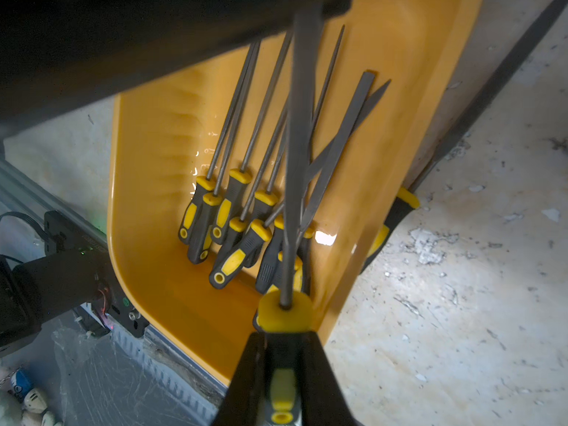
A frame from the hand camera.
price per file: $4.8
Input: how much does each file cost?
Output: $4.8
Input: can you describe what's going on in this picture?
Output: a gripper is holding a file with a black and yellow handle above a plastic tray. the tray has a bunch of similar files in it, and another one lies outside it on a worn, pale surface. some robotic-looking equipment is visible on the left.
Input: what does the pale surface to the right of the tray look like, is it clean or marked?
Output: marked, with scuffs and chipped patches
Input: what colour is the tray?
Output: the tray is a yellow-orange colour.
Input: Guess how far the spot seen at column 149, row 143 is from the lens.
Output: 0.164 m
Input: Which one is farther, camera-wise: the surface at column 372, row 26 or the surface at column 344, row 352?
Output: The surface at column 344, row 352
